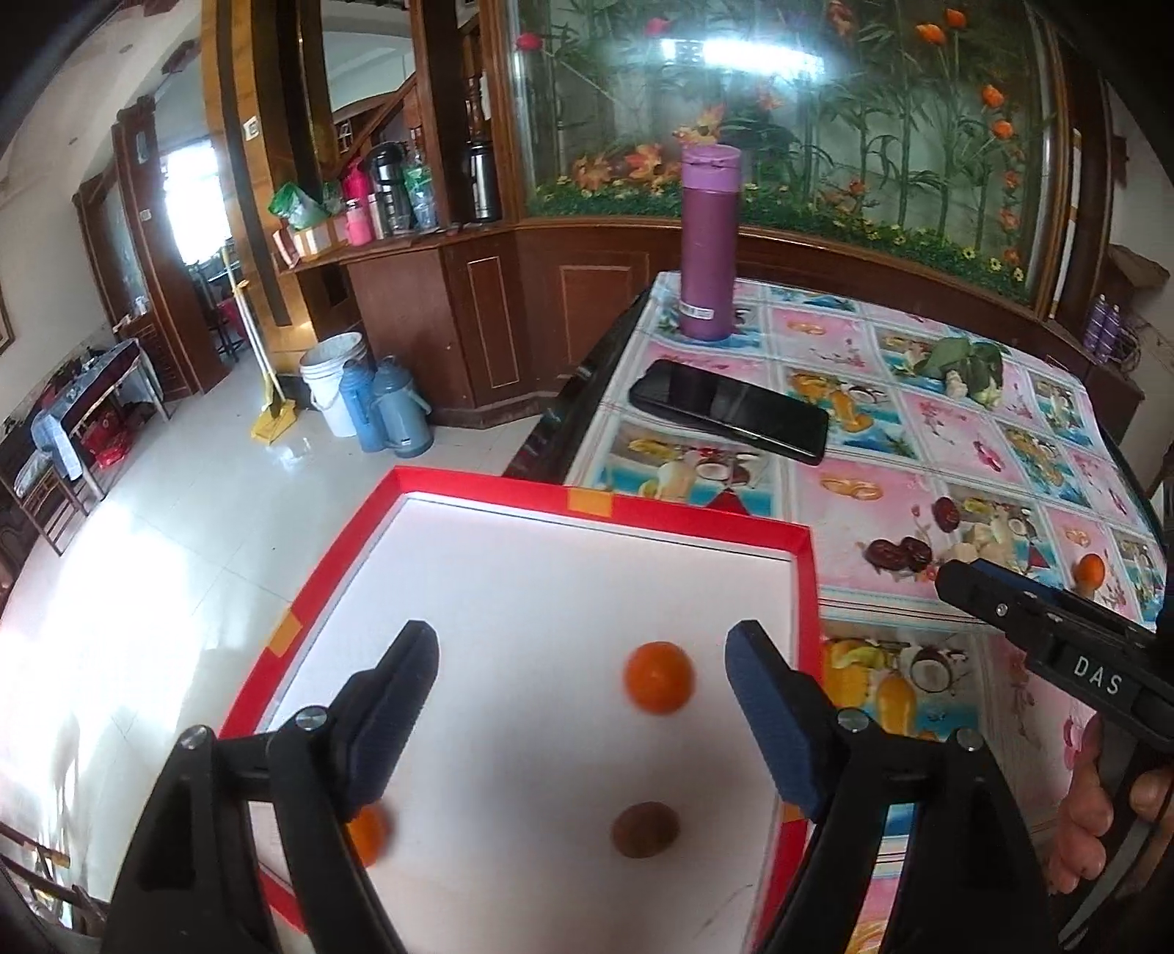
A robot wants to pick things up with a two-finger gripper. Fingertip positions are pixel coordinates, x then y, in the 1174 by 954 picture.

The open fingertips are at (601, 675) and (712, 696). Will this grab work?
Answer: Yes

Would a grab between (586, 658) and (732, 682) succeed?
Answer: Yes

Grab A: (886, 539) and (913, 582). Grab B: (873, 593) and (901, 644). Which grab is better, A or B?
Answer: A

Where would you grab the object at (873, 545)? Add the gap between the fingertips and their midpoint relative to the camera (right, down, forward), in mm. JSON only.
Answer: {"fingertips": [[889, 532], [905, 581]], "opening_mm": 42, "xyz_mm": [210, 33, 244]}

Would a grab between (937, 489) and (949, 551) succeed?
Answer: Yes

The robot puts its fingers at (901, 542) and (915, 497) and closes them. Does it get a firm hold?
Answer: No

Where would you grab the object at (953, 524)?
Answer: [[922, 500], [966, 536]]

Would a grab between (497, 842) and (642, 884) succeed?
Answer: No

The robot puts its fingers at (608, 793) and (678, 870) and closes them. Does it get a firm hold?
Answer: Yes

